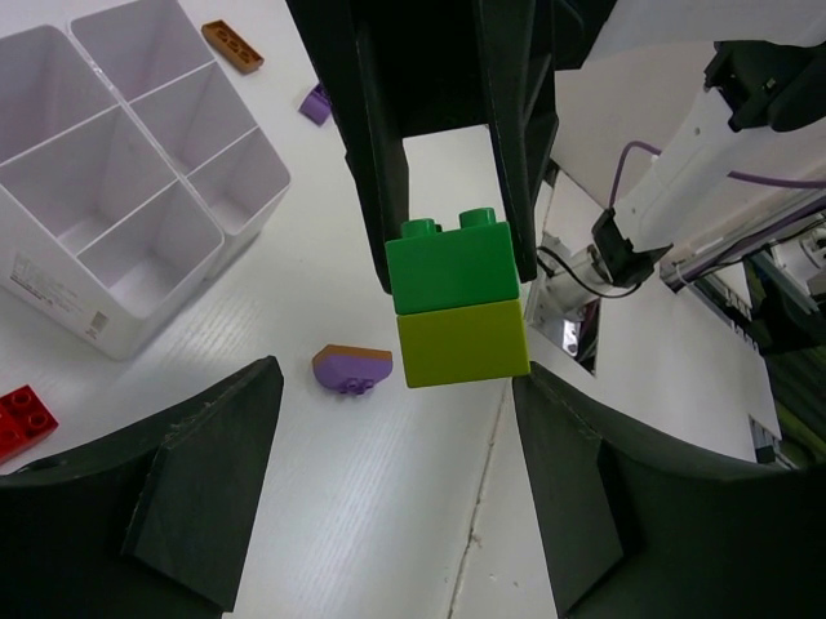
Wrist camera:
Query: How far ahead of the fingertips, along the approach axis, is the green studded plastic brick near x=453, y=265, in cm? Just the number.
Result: 0.7
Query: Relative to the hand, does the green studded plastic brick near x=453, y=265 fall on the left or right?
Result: right
